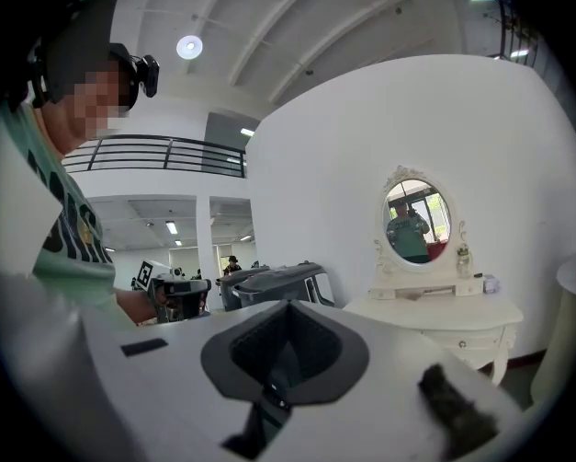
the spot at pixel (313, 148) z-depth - 1.36 meters
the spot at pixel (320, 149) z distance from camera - 1.30 meters
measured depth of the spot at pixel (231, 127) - 3.35 meters
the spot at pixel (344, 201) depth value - 1.13 meters
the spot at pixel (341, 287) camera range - 1.17 meters
